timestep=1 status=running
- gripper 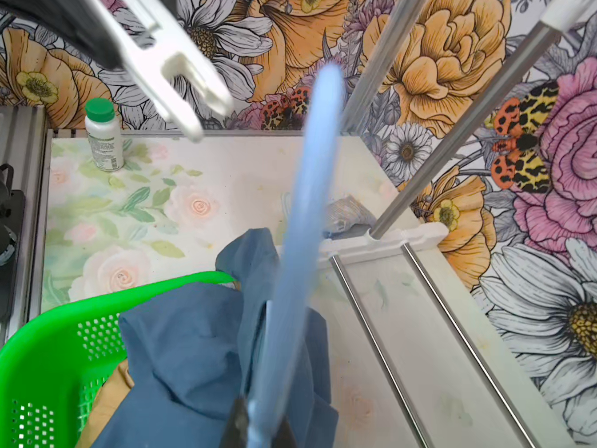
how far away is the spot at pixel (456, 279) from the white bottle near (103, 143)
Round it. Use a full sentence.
Going straight from the white bottle near (103, 143) to the spot at pixel (456, 279) covers 68 centimetres.
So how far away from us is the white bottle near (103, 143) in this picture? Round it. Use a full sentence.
The range from the camera to the white bottle near (103, 143) is 44 centimetres.
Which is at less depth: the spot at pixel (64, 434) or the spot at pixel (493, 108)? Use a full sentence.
From the camera's viewpoint, the closer of the spot at pixel (64, 434) and the spot at pixel (493, 108) is the spot at pixel (64, 434).
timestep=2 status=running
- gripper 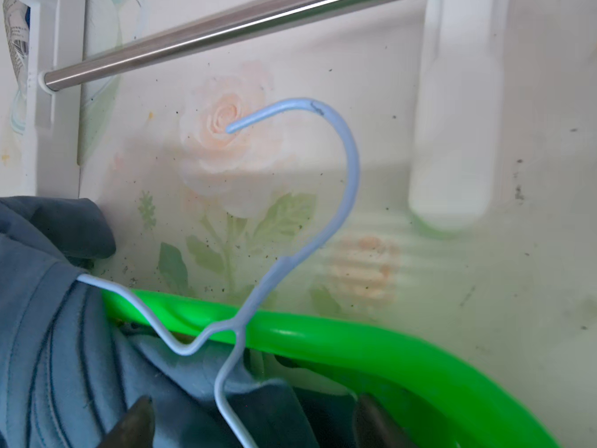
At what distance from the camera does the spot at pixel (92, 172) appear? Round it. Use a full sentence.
Seen from the camera, the spot at pixel (92, 172) lies at a depth of 30 centimetres.
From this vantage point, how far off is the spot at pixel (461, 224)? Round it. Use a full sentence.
In this image, the depth of the spot at pixel (461, 224) is roughly 15 centimetres.
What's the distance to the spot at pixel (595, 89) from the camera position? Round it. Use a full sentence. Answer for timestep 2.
The spot at pixel (595, 89) has a depth from the camera of 17 centimetres.
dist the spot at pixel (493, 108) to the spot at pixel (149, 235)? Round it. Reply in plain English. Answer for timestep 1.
Straight-line distance, the spot at pixel (493, 108) to the spot at pixel (149, 235): 47 centimetres.
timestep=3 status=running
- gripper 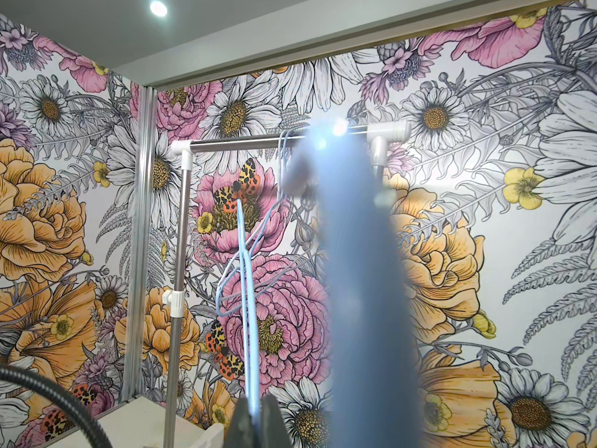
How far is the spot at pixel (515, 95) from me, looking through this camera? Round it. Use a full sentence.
The camera is separated from the spot at pixel (515, 95) by 59 centimetres.
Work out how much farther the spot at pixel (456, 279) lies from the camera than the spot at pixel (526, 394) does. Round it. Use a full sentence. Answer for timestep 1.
Compared with the spot at pixel (526, 394), the spot at pixel (456, 279) is farther from the lens by 10 centimetres.
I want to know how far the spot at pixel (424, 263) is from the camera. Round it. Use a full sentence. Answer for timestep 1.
The spot at pixel (424, 263) is at a depth of 63 centimetres.
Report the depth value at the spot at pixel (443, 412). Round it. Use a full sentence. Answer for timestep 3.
The depth at the spot at pixel (443, 412) is 60 centimetres.
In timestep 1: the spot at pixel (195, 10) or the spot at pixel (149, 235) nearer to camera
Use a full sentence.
Of the spot at pixel (195, 10) and the spot at pixel (149, 235), the shallower in depth is the spot at pixel (149, 235).
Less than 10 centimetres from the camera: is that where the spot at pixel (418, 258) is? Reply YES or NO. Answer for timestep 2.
NO
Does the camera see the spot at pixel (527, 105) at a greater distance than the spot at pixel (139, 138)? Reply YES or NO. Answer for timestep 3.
NO
